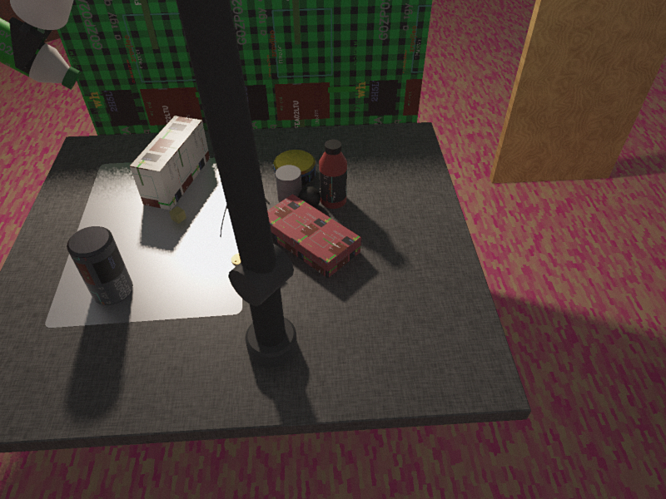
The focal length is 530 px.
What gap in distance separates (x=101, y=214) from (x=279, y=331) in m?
0.49

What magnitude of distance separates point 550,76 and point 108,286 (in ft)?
5.50

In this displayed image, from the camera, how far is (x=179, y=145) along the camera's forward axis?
3.338 feet

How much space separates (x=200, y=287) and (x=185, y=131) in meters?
0.34

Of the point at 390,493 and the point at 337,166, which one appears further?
the point at 390,493

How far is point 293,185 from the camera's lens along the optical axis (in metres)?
1.00

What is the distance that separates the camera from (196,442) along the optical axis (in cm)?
146.5

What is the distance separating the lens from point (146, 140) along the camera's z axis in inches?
47.01

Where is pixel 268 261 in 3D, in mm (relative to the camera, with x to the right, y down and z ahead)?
(-79, 15, 654)

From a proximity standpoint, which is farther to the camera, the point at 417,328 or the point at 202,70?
the point at 417,328

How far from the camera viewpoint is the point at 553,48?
1812 millimetres

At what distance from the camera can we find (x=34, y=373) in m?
0.79

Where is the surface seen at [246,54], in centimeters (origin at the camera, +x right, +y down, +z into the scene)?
(-20.7, -46.8, 128.1)

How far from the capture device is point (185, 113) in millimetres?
1385

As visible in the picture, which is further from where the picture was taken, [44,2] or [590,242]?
[590,242]

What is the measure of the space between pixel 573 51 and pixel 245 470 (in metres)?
1.69

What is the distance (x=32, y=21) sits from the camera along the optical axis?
666 millimetres
